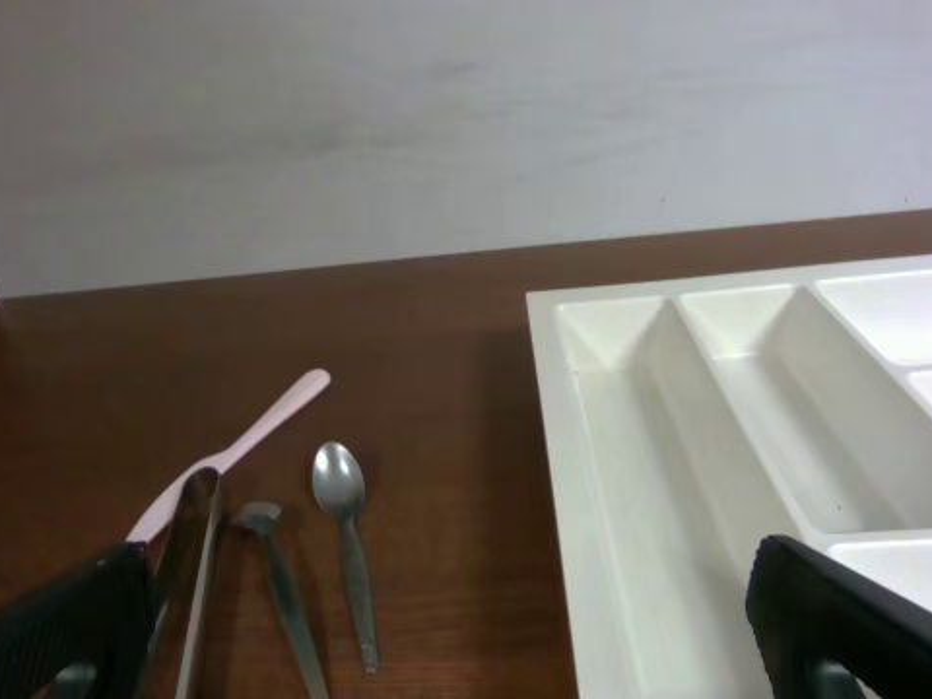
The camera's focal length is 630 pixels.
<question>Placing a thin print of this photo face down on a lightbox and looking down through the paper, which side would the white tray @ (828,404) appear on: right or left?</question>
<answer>left</answer>
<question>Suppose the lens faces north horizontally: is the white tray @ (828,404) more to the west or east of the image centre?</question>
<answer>east</answer>
